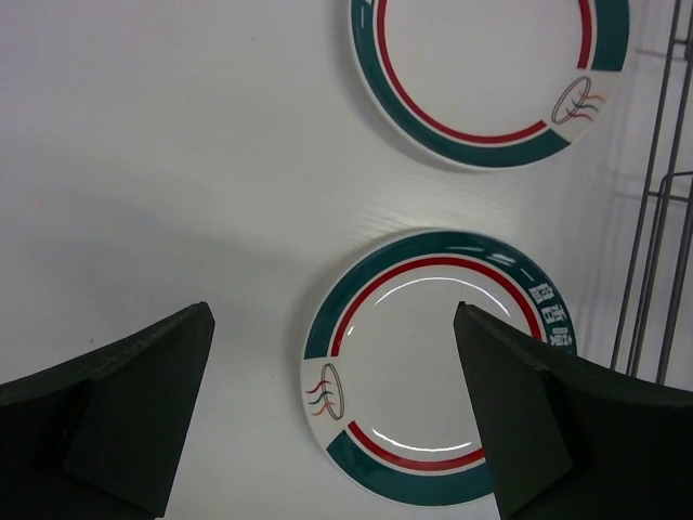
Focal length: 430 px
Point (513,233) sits 31 centimetres from the camera.
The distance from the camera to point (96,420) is 8 centimetres.
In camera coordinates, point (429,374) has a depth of 31 centimetres.
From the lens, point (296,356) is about 30 centimetres away.
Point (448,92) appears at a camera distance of 30 centimetres.
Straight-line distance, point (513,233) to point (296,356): 18 centimetres.
